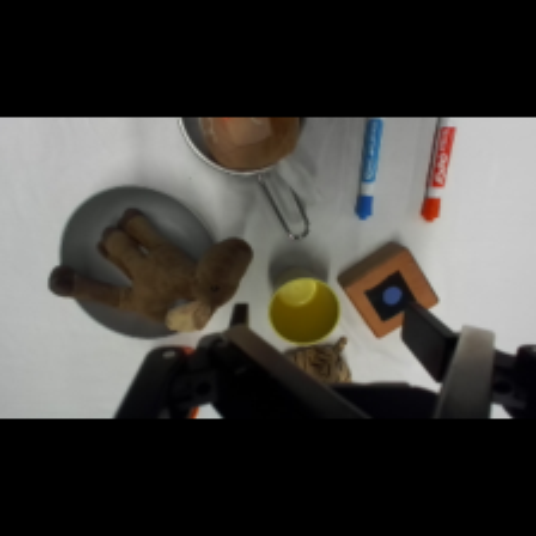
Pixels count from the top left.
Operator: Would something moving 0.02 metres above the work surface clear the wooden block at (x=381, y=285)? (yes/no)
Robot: No.
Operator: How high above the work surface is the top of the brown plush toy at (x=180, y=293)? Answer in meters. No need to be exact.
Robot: ~0.14 metres.
